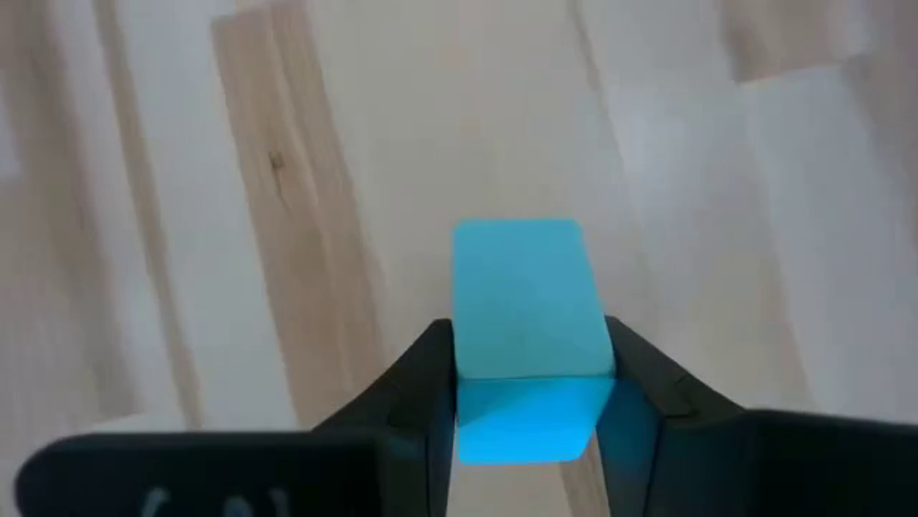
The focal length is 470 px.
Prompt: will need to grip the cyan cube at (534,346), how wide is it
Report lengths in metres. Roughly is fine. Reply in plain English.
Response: The estimated width of the cyan cube at (534,346) is 0.03 m.

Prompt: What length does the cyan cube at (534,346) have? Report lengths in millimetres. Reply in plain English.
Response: Lengthwise, the cyan cube at (534,346) comes in at around 52 mm.

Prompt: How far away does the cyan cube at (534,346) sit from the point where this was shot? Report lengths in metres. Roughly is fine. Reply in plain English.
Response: Measured from the camera, the cyan cube at (534,346) is 0.08 m away.

